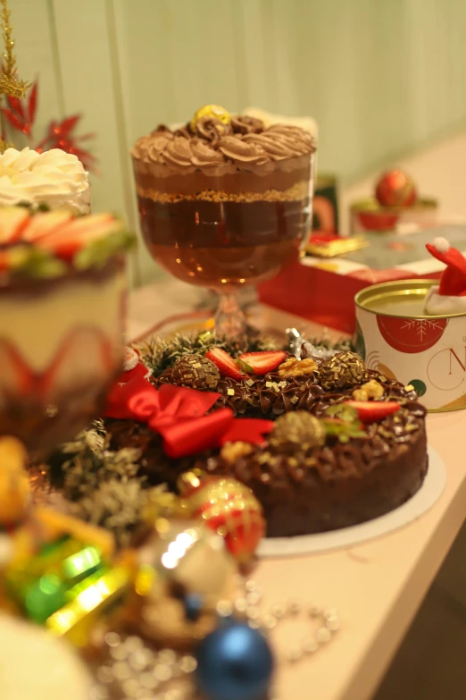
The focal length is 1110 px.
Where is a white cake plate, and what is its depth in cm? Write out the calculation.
Location: (366, 527)
Opposite edges: (259, 556), (445, 483)
Span in pixels = sqrt((445 - 259)^2 + (556 - 483)^2) = 200 px
Actual span: about 14.9 cm
Distance from the camera = focal length * actual span / span in pixels = 1110 * 14.9 / 200 = 82.7 cm
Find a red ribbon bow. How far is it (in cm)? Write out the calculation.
Location: (182, 417)
Opposite edges: (107, 397), (262, 438)
Span in pixels = sqrt((262 - 107)^2 + (438 - 397)^2) = 160 px
Actual span: about 12.6 cm
Distance from the camera = focal length * actual span / span in pixels = 1110 * 12.6 / 160 = 87.4 cm
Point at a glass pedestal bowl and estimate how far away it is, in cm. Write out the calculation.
Location: (223, 215)
Opposite edges: (136, 176), (300, 249)
Span in pixels = sqrt((300 - 136)^2 + (249 - 176)^2) = 180 px
Actual span: about 17.8 cm
Distance from the camera = focal length * actual span / span in pixels = 1110 * 17.8 / 180 = 109.8 cm
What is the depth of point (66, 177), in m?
0.895
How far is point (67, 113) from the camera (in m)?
1.409
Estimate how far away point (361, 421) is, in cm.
86.7
